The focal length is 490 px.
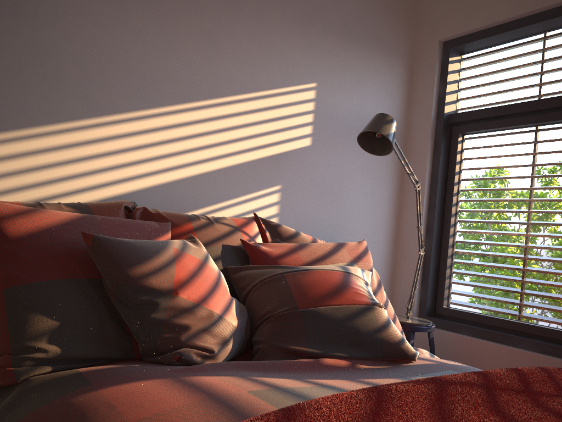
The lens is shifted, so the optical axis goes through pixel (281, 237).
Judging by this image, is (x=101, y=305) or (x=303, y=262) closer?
(x=101, y=305)

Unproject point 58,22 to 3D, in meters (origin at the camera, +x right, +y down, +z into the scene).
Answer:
(-0.95, -0.91, 2.07)

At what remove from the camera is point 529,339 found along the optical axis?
274 centimetres

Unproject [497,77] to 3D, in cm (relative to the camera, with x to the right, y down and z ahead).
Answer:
(139, -103, 313)

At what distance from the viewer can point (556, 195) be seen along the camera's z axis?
279 cm

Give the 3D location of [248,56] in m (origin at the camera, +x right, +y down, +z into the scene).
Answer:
(-0.17, -0.98, 2.64)

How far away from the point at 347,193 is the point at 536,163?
113cm

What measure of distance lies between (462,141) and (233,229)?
1.88 meters

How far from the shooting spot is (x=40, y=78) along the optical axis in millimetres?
2037

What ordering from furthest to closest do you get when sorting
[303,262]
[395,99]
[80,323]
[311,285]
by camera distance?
[395,99] → [303,262] → [311,285] → [80,323]

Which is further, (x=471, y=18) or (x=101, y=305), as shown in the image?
(x=471, y=18)

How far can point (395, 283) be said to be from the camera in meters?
3.46

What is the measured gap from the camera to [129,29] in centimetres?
224

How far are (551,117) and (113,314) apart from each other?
103 inches

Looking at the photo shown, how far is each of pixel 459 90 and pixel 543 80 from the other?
56 cm

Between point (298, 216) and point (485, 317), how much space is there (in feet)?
4.38

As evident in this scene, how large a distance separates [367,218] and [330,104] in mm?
791

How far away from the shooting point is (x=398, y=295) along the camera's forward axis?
3429 mm

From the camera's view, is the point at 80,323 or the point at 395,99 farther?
the point at 395,99

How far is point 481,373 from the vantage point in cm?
121

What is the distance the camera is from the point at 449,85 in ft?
10.8

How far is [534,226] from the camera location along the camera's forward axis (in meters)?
2.88

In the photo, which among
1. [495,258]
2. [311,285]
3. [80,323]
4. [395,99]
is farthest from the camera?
[395,99]
